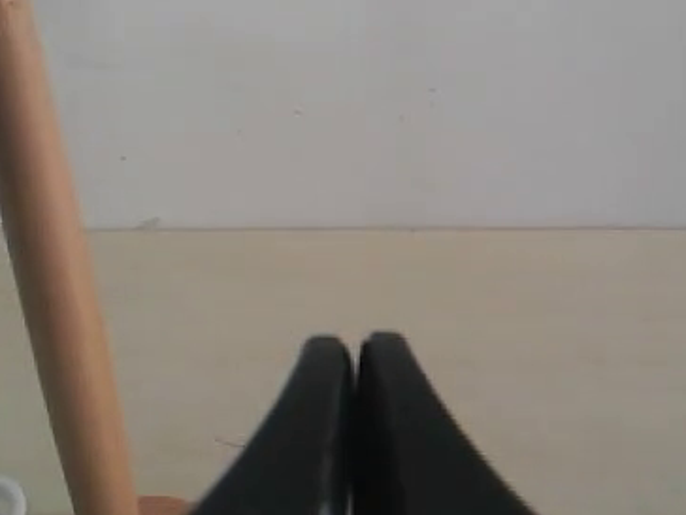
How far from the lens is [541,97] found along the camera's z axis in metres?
0.68

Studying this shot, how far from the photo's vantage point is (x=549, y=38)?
2.139 feet

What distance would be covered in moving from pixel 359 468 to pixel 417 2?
22.93 inches

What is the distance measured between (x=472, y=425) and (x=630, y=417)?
9.4 centimetres

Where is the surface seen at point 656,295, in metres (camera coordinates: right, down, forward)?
(0.224, 0.026, 0.667)

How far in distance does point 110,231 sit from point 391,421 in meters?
0.72

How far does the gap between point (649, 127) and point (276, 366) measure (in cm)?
32.6

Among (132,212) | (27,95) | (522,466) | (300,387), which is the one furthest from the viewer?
(132,212)

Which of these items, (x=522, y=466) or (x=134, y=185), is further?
(x=134, y=185)

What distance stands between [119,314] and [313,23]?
0.25m

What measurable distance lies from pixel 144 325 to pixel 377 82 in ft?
0.80

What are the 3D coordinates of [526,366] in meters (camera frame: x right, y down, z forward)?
(0.119, 0.070, 0.611)

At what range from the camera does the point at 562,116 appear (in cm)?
68.6

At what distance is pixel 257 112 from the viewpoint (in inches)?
27.87

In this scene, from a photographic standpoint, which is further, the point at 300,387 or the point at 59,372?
the point at 59,372

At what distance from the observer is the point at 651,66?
2.157 ft

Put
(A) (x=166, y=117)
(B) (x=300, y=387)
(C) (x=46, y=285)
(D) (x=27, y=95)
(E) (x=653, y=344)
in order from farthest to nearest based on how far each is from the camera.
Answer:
(A) (x=166, y=117) > (E) (x=653, y=344) > (C) (x=46, y=285) > (D) (x=27, y=95) > (B) (x=300, y=387)

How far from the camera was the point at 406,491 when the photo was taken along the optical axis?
0.08 m

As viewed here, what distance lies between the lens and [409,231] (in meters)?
0.76

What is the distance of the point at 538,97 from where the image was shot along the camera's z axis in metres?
0.68

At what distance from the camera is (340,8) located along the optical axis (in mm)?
654

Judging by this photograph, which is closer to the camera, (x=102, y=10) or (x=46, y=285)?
(x=46, y=285)

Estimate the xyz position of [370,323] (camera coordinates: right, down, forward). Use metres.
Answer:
(0.019, 0.046, 0.658)
